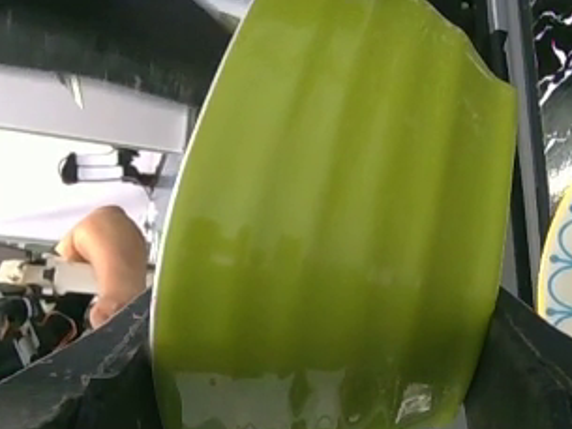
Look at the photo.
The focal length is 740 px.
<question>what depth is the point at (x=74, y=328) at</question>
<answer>It's roughly 1.104 metres from the lens.</answer>
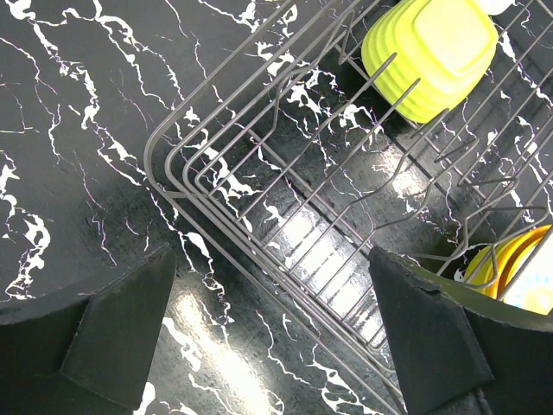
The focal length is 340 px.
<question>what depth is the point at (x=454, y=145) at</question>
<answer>It's roughly 0.331 metres from the lens.</answer>
